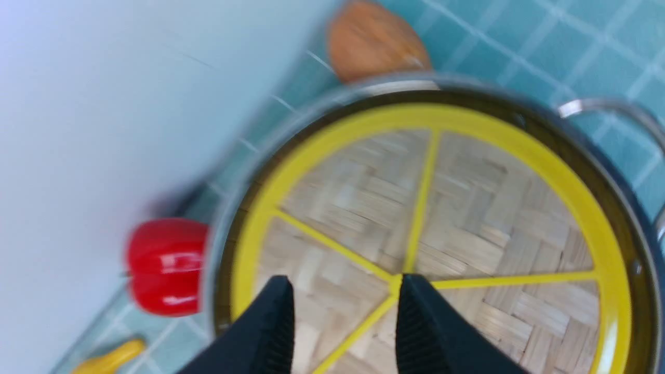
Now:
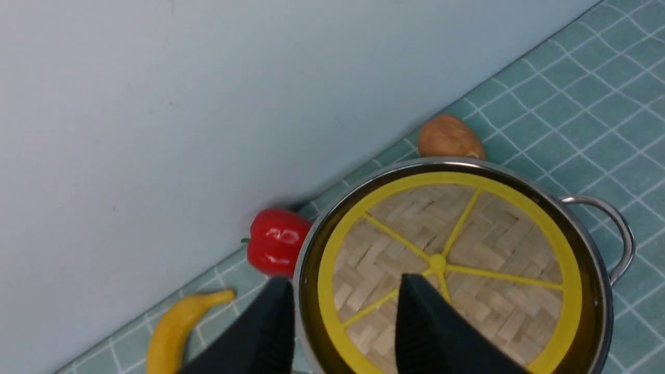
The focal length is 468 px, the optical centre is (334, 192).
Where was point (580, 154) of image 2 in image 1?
[557, 14]
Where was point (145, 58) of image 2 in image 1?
out of view
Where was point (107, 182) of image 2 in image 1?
out of view
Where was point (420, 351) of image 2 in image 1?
on the gripper
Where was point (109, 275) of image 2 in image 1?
out of view
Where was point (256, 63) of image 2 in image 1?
out of view
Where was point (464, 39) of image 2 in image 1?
out of view
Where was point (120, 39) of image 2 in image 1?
out of view
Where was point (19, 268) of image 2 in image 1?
out of view
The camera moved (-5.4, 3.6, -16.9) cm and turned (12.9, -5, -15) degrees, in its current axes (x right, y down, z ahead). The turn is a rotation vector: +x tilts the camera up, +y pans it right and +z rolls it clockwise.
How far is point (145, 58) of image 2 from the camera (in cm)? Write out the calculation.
Same point in image 1: out of view, so can't triangulate
Estimated depth ≈ 29.1 cm
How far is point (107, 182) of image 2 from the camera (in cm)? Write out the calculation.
Same point in image 1: out of view, so can't triangulate
Estimated depth ≈ 35.1 cm
